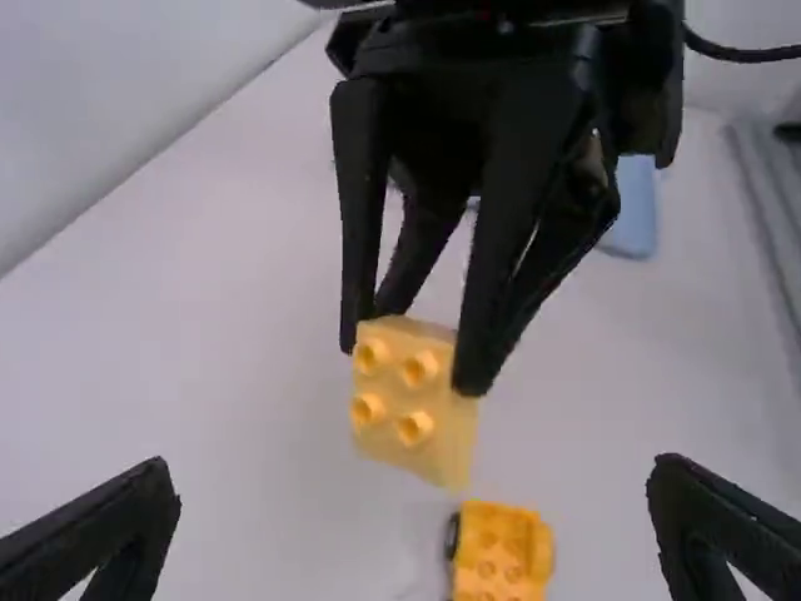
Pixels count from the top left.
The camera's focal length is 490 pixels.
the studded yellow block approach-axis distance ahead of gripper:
3.7 cm
